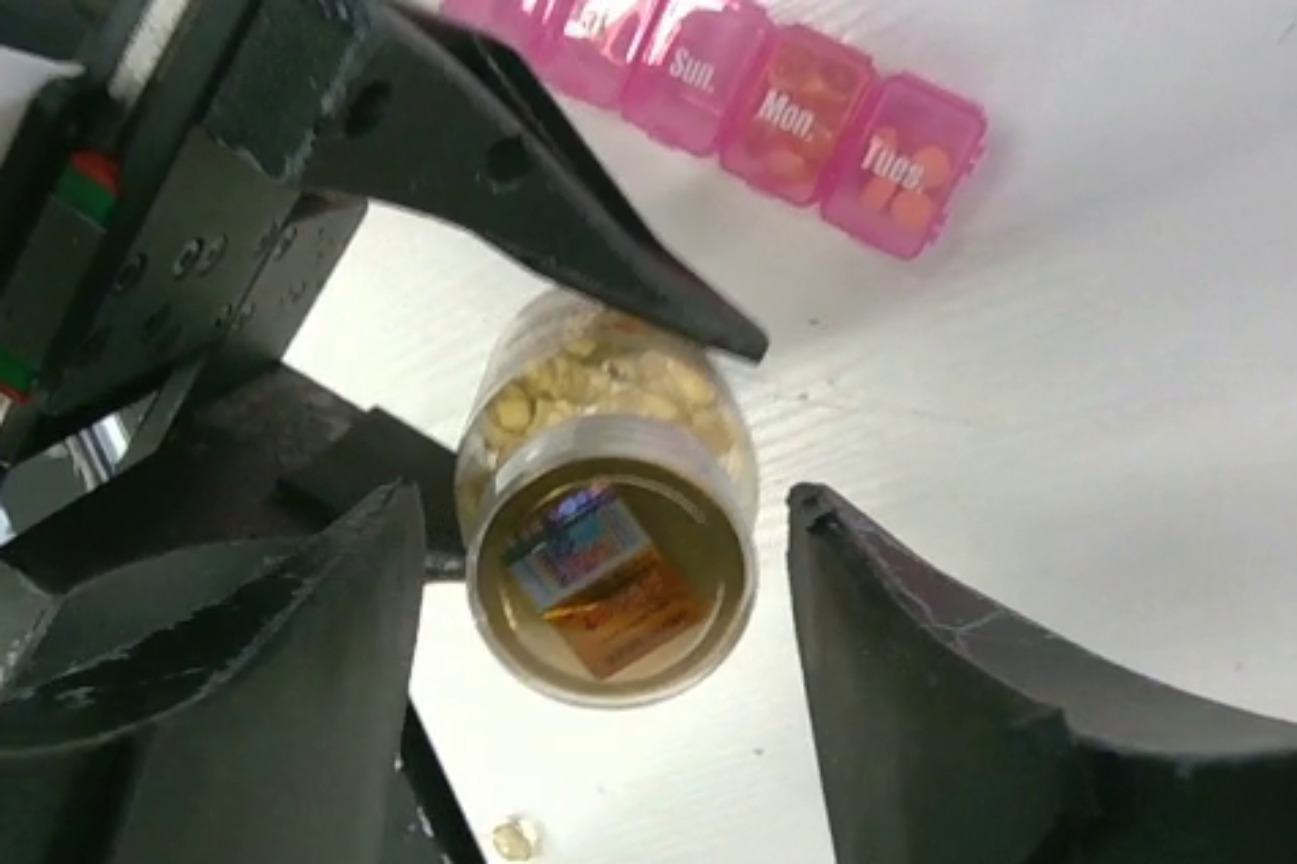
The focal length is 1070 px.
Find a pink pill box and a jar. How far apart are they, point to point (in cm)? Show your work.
Pink pill box: pixel (911, 143), depth ≈ 25.0 cm
Jar: pixel (608, 461), depth ≈ 13.7 cm
Gap in the image plane ≈ 9.7 cm
Depth gap = 25.0 − 13.7 = 11.3 cm
Distance = √(gap in the image plane² + depth gap²) = √(9.7² + 11.3²) = 14.9 cm
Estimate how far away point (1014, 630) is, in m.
0.093
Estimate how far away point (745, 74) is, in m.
0.259
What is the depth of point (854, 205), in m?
0.257
